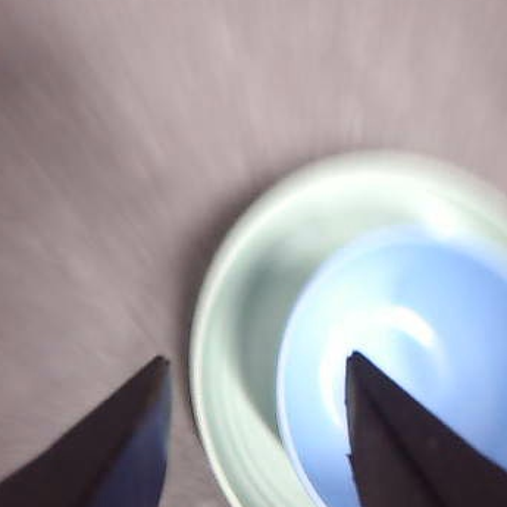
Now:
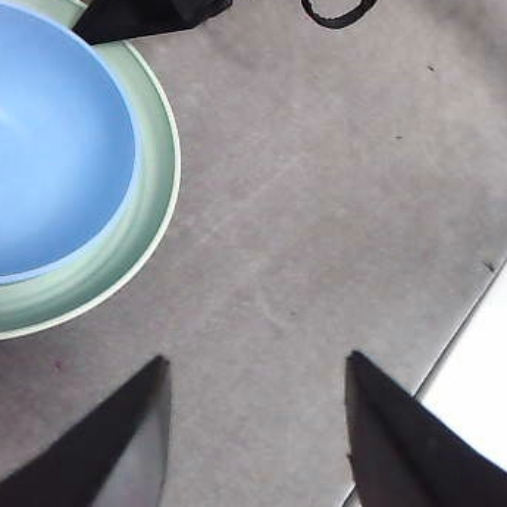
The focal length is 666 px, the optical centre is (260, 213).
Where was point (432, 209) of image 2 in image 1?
out of view
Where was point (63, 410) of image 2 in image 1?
out of view
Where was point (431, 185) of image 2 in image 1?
out of view
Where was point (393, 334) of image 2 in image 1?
out of view
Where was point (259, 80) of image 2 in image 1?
hidden
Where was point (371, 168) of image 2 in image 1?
out of view
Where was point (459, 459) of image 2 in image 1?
on the gripper
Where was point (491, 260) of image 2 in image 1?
out of view
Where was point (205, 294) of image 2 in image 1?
out of view
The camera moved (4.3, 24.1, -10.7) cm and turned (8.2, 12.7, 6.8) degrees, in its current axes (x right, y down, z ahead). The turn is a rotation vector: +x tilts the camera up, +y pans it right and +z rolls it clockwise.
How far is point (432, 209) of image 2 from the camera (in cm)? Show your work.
Match in image 1: out of view, so can't triangulate
Depth by eye ≈ 44.5 cm
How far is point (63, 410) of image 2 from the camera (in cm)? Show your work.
Match in image 1: out of view, so can't triangulate
Depth by eye ≈ 30.6 cm
